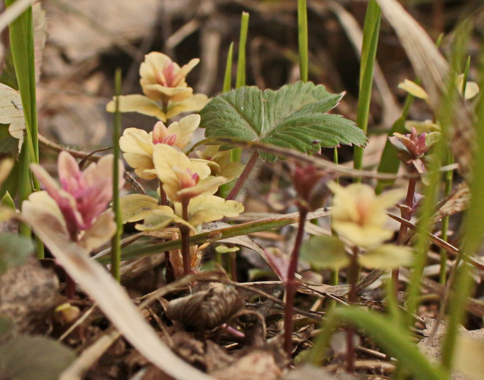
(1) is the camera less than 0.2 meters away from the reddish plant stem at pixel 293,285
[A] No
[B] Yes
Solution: B
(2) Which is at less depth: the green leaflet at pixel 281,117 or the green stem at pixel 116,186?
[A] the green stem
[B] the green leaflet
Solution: A
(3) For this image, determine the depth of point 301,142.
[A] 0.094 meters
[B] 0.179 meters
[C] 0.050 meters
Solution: B
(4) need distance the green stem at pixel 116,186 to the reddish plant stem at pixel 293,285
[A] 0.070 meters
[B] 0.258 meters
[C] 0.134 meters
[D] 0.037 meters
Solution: D
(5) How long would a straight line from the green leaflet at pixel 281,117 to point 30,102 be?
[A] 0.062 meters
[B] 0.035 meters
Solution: A
